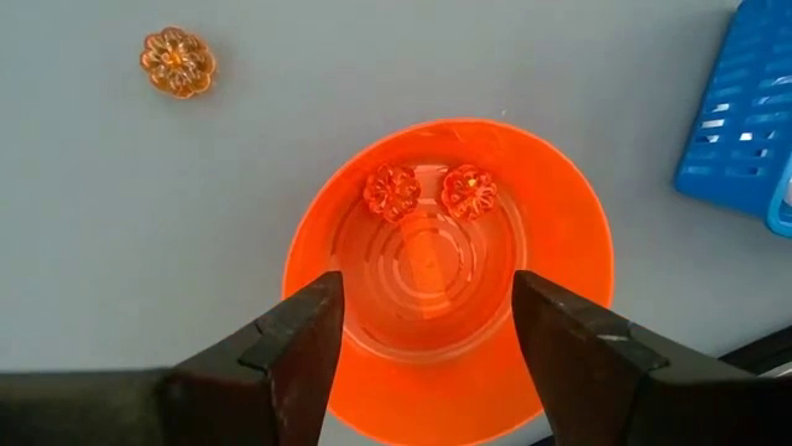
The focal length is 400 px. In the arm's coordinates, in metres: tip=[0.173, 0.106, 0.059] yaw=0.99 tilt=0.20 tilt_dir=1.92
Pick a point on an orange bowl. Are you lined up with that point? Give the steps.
Orange bowl: pixel (447, 273)
Going straight down, the gripper lands at: (397, 237)
Offset right in the picture ≈ 0.024 m
Offset up in the picture ≈ -0.018 m
Picture right, in the arm's axes = (cos(yaw), sin(yaw)) = (cos(0.99), sin(0.99)) = (0.549, 0.836)
Picture up, in the arm's axes = (-sin(yaw), cos(yaw)) = (-0.836, 0.549)
Move = offset right × picture right + offset up × picture up = 0.024 × (0.549, 0.836) + (-0.018) × (-0.836, 0.549) = (0.028, 0.010) m
Target = tip + move = (0.173, 0.106) + (0.028, 0.010) = (0.201, 0.116) m
Distance to move = √(0.028² + 0.010²) = 0.030 m
Lined up (within 0.02 m)? 0.030 ≥ 0.02, so no
